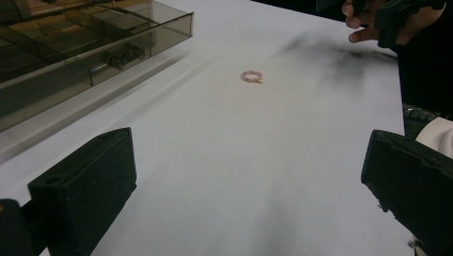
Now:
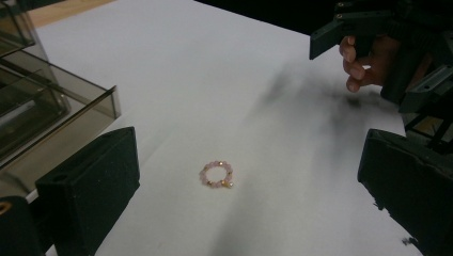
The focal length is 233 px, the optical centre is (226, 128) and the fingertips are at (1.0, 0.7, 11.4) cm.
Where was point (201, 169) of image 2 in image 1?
[242, 73]
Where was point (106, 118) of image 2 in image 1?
[181, 36]
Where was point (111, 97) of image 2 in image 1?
[191, 18]
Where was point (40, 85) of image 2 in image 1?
[141, 21]
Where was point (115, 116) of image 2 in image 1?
[190, 35]
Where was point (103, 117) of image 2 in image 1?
[179, 36]
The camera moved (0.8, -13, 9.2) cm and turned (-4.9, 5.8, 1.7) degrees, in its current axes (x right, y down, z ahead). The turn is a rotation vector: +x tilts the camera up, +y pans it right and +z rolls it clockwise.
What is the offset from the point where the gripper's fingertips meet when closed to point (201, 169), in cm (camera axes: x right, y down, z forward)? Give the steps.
Match in image 1: (242, 73)
Lens distortion: small
With the camera's turn undone = (242, 73) rotated by (4.9, -5.8, -1.7) degrees = (217, 51)
Disparity in y = 51 - 169 = -118 px
Pixels from centre = 51 - 128 = -77 px
Depth = (focal length * move down - pixels from centre * move ahead) / disparity = (233 * (-13) - (-77) * 9.2) / (-118) = (-3029 - (-708.4)) / (-118) = -2320.6 / (-118) = 19.7 cm
Right of the camera = (x - centre x) * depth / focal length = (201 - 226) * 19.7 / 233 = -2.1 cm
Down from the camera = (y - centre y) * depth / focal length = (169 - 128) * 19.7 / 233 = 3.5 cm
Offset = (right, down, depth) - fingertips = (-2.1, 3.5, 19.7) - (1.0, 0.7, 11.4) = (-3.1, 2.8, 8.3) cm
Would the fingertips close on that exact spot? no
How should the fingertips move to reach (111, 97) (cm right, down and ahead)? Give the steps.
Match in image 1: (191, 18)
Lens distortion: small
With the camera's turn undone = (191, 18) rotated by (4.9, -5.8, -1.7) degrees = (160, -9)
Disparity in y = -9 - 97 = -106 px
Pixels from centre = -9 - 128 = -137 px
Depth = (focal length * move down - pixels from centre * move ahead) / disparity = (233 * (-13) - (-137) * 9.2) / (-106) = (-3029 - (-1260.4)) / (-106) = -1768.6 / (-106) = 16.7 cm
Right of the camera = (x - centre x) * depth / focal length = (111 - 226) * 16.7 / 233 = -8.2 cm
Down from the camera = (y - centre y) * depth / focal length = (97 - 128) * 16.7 / 233 = -2.2 cm
Offset = (right, down, depth) - fingertips = (-8.2, -2.2, 16.7) - (1.0, 0.7, 11.4) = (-9.2, -2.9, 5.3) cm
Would the fingertips close on that exact spot? no
